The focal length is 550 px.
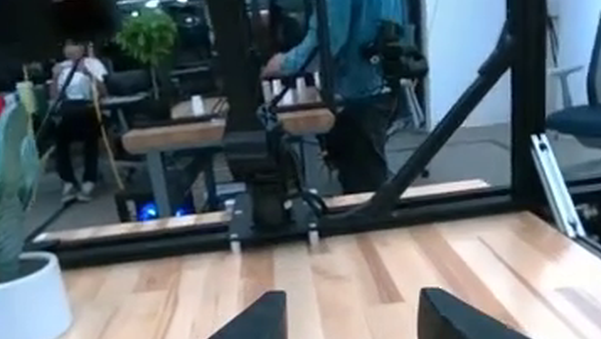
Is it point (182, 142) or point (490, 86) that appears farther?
point (182, 142)

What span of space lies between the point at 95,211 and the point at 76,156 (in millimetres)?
690

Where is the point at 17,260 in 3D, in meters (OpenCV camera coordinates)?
(-0.289, 0.093, 0.552)

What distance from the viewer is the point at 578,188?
0.767 meters

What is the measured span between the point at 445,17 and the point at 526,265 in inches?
149.37

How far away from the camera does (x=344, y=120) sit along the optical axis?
200.3 centimetres

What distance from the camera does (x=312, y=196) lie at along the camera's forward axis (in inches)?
31.10

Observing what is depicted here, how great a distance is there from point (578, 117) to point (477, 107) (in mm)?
2747

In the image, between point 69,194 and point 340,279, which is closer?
point 340,279

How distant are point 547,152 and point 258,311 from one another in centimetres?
72.1

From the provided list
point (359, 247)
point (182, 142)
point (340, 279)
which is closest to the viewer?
point (340, 279)

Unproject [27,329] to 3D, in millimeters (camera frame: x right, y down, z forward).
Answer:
(-271, 159, 531)

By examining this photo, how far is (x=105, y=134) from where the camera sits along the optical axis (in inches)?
153.34

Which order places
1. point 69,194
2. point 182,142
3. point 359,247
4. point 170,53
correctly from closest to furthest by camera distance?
point 359,247 < point 182,142 < point 170,53 < point 69,194

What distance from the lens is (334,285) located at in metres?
0.602

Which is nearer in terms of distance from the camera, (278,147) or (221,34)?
(221,34)

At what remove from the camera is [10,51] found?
282 millimetres

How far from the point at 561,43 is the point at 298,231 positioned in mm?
3578

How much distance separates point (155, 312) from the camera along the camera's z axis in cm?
58.7

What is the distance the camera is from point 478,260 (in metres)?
0.619

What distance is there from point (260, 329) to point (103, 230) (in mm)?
861

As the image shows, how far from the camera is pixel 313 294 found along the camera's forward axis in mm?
584

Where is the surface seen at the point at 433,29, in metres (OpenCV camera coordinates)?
(0.983, -1.025, 4.119)
